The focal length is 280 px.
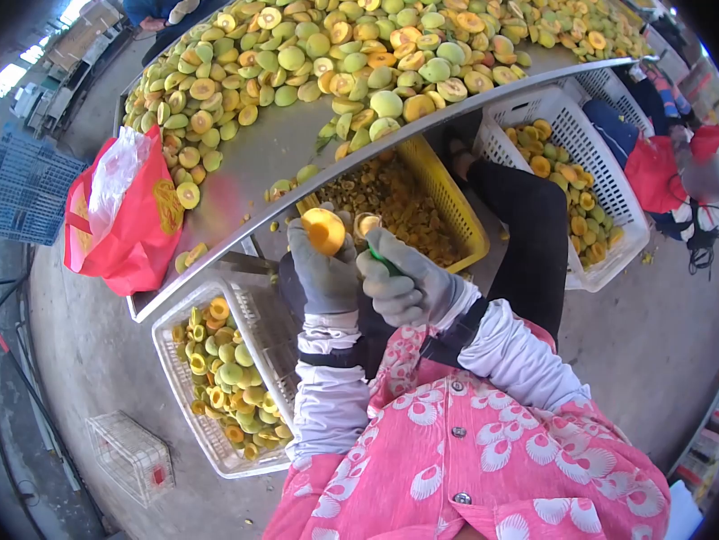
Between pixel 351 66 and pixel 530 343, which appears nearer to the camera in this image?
pixel 530 343

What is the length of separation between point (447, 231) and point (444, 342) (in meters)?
0.520

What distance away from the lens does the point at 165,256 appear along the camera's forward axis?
1.714 ft

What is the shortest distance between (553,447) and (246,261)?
802 mm

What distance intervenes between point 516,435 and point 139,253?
2.381ft

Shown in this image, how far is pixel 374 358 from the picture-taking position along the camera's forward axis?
0.373 metres

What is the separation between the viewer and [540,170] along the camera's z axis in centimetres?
62.1

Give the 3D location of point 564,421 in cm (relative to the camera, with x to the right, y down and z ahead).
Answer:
(20.4, 14.4, 18.4)

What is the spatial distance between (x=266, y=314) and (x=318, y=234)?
0.498 meters

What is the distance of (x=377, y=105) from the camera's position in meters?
0.425

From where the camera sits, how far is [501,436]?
197mm

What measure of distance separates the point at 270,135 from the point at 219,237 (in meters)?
0.259

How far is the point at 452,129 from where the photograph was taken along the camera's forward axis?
83.3 cm

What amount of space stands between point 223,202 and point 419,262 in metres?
0.484

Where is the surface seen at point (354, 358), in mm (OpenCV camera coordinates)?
(-6, 114, 344)

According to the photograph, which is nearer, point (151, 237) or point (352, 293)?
point (352, 293)

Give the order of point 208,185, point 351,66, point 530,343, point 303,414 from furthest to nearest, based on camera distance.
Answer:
1. point 208,185
2. point 351,66
3. point 303,414
4. point 530,343

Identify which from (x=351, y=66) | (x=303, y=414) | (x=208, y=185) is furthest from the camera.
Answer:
(x=208, y=185)

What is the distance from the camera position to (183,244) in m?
0.563

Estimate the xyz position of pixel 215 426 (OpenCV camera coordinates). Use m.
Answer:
(-0.460, 0.498, 0.696)

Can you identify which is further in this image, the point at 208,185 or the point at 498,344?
the point at 208,185

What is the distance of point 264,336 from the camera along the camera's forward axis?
2.323ft

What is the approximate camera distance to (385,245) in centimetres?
30.7
